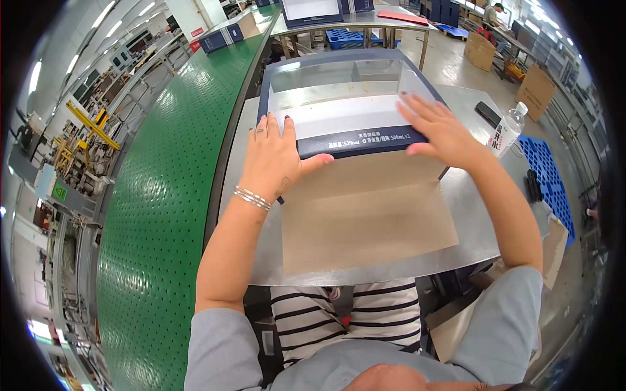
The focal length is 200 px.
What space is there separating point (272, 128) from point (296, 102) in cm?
34.5

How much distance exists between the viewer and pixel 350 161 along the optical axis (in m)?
0.429

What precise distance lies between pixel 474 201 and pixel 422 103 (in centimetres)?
28.3

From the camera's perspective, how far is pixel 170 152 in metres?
0.636

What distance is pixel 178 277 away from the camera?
0.425 m

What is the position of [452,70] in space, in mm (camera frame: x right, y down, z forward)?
(1864, -1673, 1669)

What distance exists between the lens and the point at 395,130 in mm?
295

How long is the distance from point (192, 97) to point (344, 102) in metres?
0.771

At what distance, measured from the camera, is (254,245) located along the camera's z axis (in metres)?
0.287

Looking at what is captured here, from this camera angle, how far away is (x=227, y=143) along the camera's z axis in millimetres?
578

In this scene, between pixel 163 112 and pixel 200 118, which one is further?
pixel 163 112

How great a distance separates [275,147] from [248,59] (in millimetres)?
933

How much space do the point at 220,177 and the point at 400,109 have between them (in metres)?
0.477

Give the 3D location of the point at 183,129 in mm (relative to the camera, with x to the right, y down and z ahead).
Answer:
(-525, -295, 680)

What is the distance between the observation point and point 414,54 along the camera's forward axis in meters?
2.026

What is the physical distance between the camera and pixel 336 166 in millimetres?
427

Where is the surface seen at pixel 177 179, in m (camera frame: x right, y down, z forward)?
(-0.441, -0.068, 0.563)

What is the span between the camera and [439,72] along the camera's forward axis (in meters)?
1.710

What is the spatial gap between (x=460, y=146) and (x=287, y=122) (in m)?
0.295
